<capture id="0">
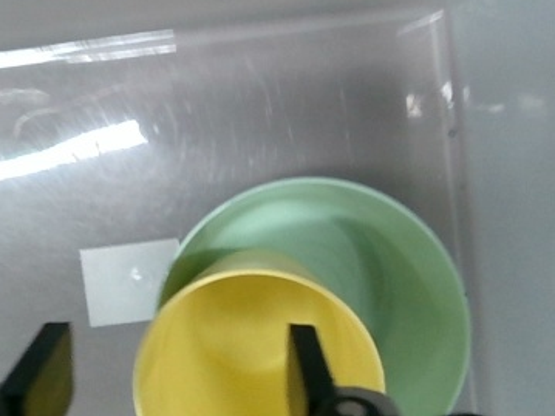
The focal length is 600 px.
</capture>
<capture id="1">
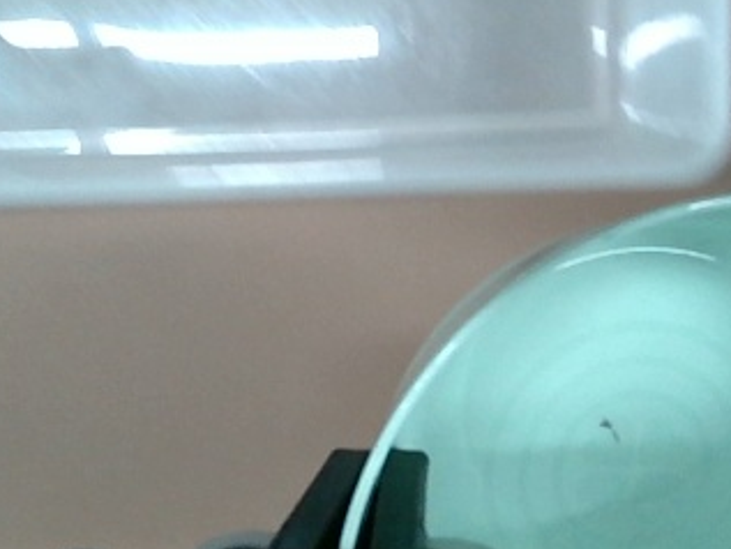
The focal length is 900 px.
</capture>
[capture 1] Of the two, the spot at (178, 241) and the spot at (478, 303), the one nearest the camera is the spot at (478, 303).
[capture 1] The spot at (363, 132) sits 33.9 cm from the camera.
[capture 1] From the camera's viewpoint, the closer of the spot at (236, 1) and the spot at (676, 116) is the spot at (676, 116).
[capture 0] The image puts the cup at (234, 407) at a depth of 24.1 cm.
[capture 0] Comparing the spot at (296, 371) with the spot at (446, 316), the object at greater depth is the spot at (446, 316).
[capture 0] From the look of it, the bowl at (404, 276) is 26.2 cm from the camera.
